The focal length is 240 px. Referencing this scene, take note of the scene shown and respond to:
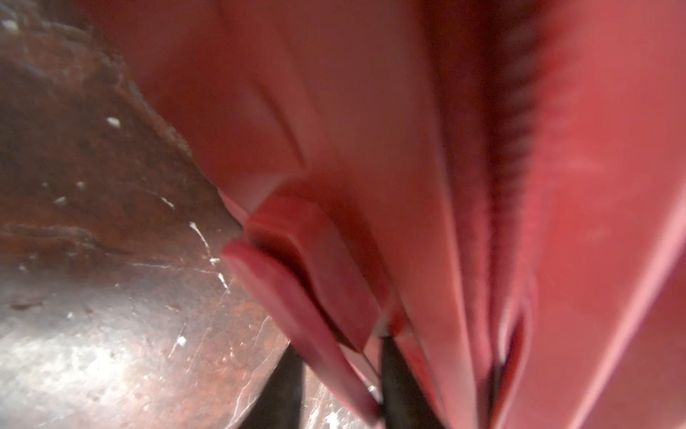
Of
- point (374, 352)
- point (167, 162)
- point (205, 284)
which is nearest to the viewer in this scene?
point (374, 352)

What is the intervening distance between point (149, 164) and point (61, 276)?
48mm

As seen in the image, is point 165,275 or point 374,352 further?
point 165,275

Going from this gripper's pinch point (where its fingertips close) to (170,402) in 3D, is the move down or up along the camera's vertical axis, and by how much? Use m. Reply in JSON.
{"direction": "down", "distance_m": 0.039}

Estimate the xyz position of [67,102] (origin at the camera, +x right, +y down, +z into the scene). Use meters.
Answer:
(-0.093, -0.035, 0.081)

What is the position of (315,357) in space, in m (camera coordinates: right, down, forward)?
(-0.008, 0.040, 0.070)

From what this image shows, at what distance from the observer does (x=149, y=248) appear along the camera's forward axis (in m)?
0.10

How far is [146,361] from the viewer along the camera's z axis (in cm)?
11.1

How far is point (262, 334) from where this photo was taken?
157 millimetres

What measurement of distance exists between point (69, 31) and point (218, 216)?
3.03 inches

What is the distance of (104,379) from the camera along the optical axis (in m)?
0.10

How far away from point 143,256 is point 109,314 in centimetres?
2.5

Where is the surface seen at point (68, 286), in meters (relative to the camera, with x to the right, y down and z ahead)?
(-0.101, 0.025, 0.089)

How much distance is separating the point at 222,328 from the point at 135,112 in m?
0.11

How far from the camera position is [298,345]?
0.231 feet

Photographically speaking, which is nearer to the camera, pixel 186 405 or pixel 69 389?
pixel 69 389

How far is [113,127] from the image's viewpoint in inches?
3.55

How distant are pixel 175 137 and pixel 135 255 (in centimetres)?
5.0

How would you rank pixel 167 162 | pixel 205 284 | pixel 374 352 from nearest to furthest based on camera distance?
pixel 374 352 → pixel 167 162 → pixel 205 284

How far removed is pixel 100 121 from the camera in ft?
0.29

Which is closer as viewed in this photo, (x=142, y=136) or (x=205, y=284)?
(x=142, y=136)

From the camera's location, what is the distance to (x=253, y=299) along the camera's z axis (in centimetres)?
14.7

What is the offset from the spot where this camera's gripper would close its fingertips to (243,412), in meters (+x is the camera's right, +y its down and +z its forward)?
(-0.064, 0.071, 0.061)

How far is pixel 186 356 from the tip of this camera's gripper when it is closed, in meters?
0.09

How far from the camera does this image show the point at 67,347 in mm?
91

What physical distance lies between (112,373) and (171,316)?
0.089 feet
